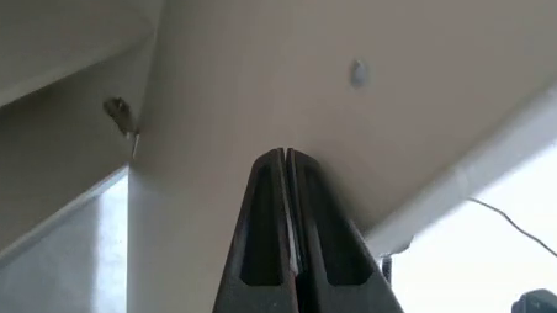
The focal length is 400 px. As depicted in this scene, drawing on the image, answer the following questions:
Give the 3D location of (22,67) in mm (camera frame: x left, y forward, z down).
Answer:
(247, 382, -86)

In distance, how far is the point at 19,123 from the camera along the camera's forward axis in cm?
63.3

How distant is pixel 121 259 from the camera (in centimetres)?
71.9

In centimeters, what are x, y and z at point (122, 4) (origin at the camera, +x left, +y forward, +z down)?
(18.9, 49.2, -18.4)

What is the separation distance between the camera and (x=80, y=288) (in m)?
0.655

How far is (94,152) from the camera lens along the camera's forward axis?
0.656m

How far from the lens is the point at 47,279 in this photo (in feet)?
2.089

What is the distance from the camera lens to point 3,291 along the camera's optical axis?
597mm

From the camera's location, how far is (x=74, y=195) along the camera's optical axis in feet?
2.000

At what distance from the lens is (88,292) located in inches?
25.91

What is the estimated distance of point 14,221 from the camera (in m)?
0.555

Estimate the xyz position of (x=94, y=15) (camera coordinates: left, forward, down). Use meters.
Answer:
(0.211, 0.463, -0.162)
